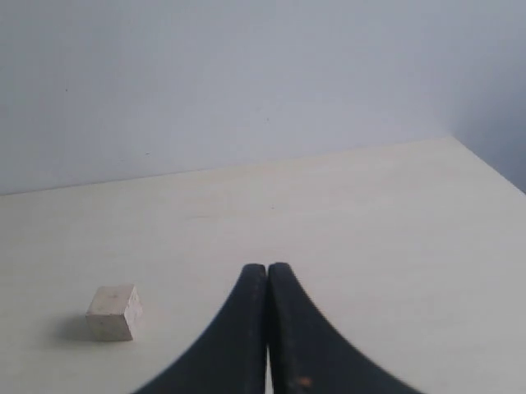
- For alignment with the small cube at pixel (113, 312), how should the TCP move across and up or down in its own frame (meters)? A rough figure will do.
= 0.14 left / 0.19 down
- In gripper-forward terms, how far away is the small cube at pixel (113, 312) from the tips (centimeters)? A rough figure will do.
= 23
